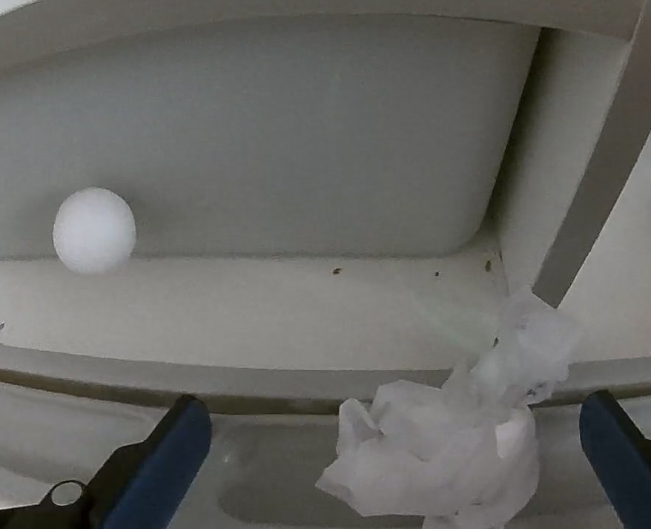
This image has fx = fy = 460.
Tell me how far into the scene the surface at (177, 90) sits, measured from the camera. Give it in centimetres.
around 9.5 centimetres
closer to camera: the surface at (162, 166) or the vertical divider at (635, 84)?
the vertical divider at (635, 84)
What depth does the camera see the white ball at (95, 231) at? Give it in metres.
around 0.112 metres
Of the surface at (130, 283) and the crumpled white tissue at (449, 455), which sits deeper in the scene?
the surface at (130, 283)
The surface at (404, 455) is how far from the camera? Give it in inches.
around 3.2 inches
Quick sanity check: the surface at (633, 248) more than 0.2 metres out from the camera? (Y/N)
N
